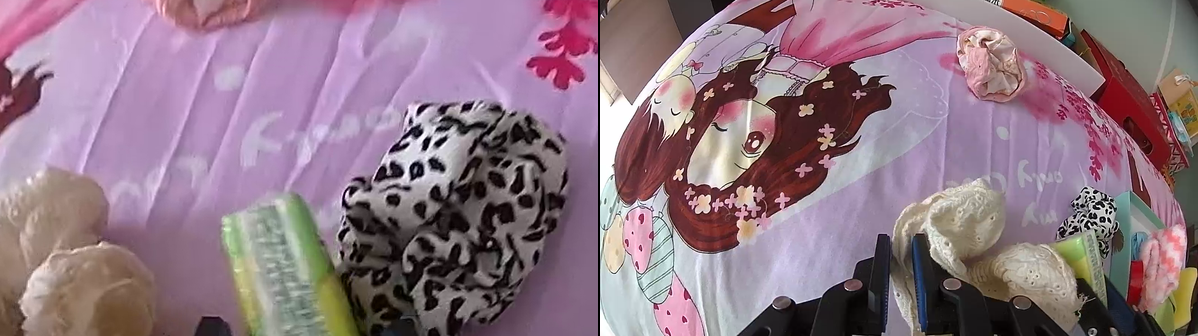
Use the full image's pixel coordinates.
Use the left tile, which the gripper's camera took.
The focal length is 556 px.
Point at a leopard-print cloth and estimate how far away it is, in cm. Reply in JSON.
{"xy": [462, 220], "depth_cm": 14.3}
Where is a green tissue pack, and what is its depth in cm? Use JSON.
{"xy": [300, 328], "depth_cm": 11.5}
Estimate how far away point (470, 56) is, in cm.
21.3
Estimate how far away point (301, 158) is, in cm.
20.1
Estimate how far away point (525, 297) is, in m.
0.153
